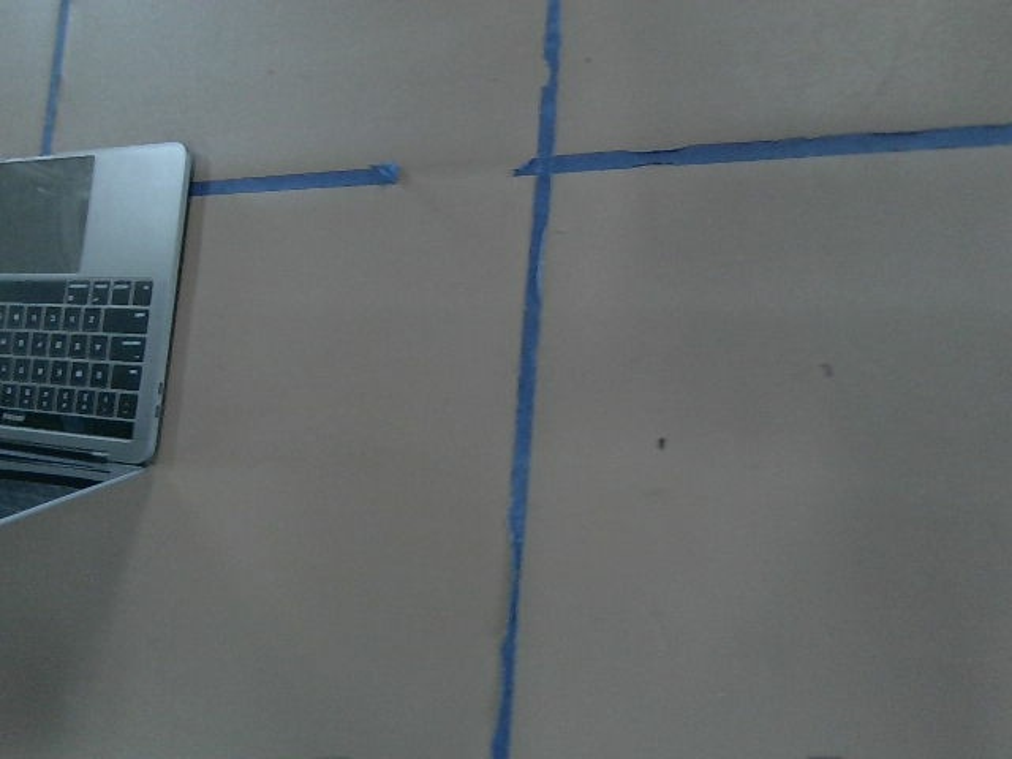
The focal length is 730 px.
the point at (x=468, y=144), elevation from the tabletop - 0.0 centimeters
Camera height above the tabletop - 36.1 centimeters
